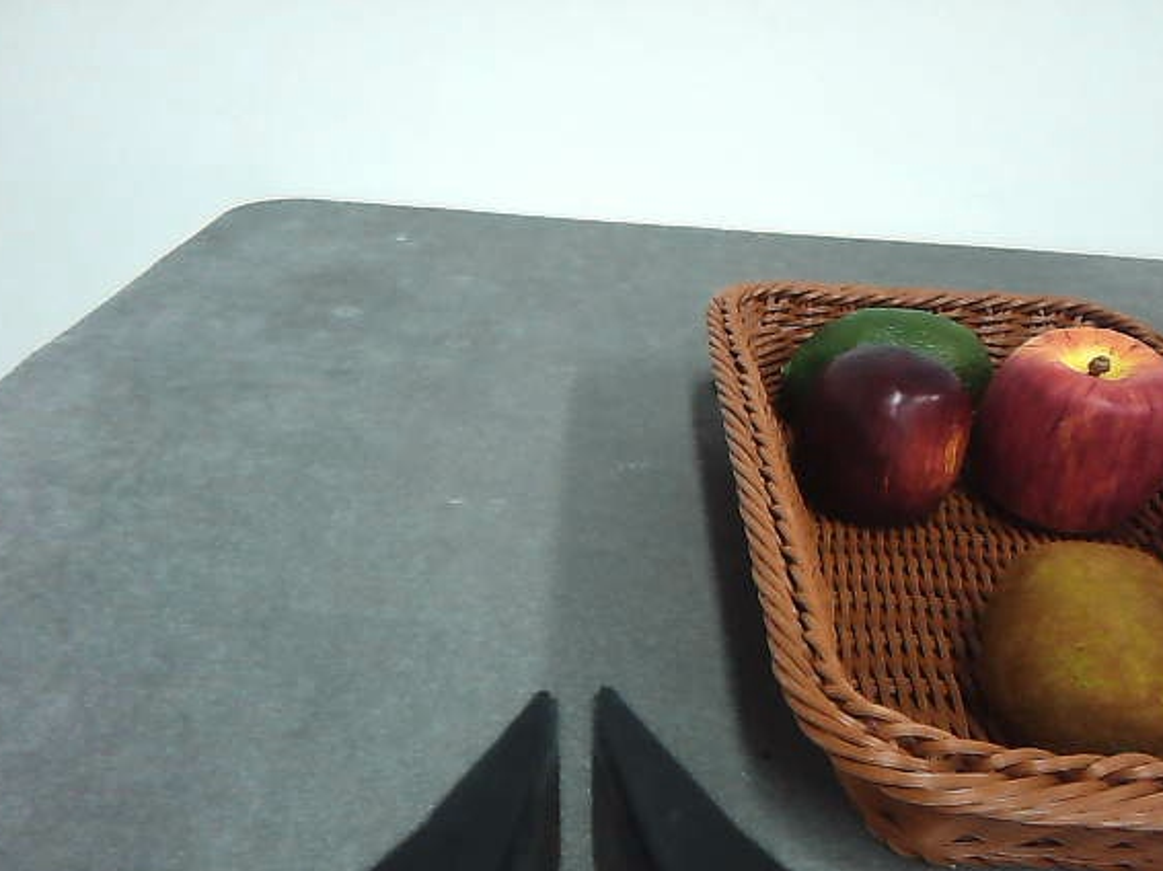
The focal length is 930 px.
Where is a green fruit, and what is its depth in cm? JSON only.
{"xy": [1098, 662], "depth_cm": 23.7}
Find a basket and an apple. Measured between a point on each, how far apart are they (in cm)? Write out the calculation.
Basket: pixel (870, 607), depth: about 31.4 cm
Apple: pixel (1083, 420), depth: about 32.1 cm
Offset across the image: about 9.8 cm
Depth offset = 32.1 - 31.4 = 0.7 cm
Total distance = sqrt(offset across the image^2 + depth offset^2) = sqrt(9.8^2 + 0.7^2) = 9.8 cm
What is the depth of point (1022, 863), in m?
0.231
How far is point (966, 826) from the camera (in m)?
0.216
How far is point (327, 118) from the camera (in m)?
0.669
